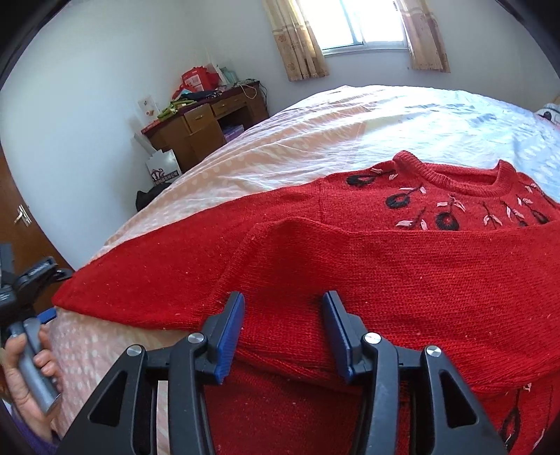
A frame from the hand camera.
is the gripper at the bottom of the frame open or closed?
Open
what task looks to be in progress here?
Someone seems to be folding a red sweater on a bed using hand-held grippers.
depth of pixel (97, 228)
1235 mm.
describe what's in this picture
A red sweater with a dark pattern near the collar lies partly folded on a bed, with black gripper fingers in front, another gripper device held by a hand at the left, and a wooden desk and curtained window behind.
